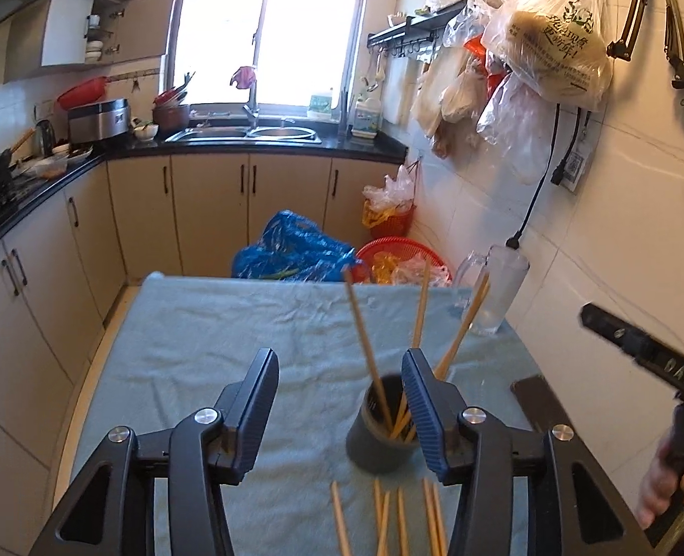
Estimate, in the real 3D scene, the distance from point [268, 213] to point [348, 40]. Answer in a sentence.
The real-world distance between point [268, 213] and point [348, 40] is approximately 120.3 cm.

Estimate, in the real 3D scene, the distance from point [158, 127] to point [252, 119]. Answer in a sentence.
The real-world distance between point [158, 127] and point [252, 119] is approximately 52.4 cm.

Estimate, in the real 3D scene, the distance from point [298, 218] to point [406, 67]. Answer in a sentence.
The real-world distance between point [298, 218] and point [406, 67] is approximately 94.4 cm.

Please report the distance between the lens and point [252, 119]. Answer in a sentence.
Point [252, 119] sits 147.5 cm from the camera.

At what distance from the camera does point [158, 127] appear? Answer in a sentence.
Seen from the camera, point [158, 127] lies at a depth of 128.1 cm.

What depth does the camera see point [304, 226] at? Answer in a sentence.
In camera coordinates, point [304, 226] has a depth of 91.6 cm.

